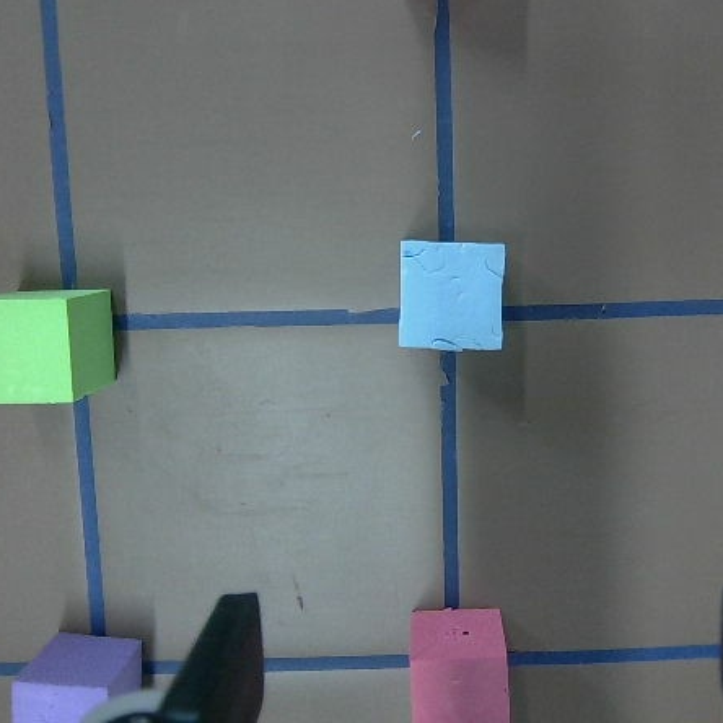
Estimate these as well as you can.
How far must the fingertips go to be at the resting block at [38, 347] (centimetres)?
36.1
